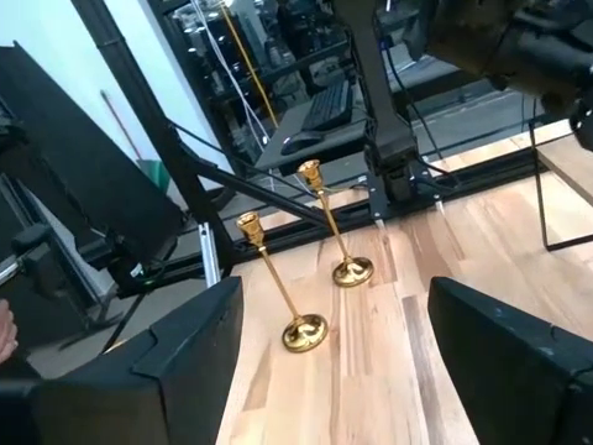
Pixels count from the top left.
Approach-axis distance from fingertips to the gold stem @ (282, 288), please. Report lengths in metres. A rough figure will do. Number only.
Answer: 0.36
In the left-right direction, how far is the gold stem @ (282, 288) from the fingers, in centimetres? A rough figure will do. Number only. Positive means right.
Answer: -4
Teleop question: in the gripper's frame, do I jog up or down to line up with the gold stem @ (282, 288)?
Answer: down
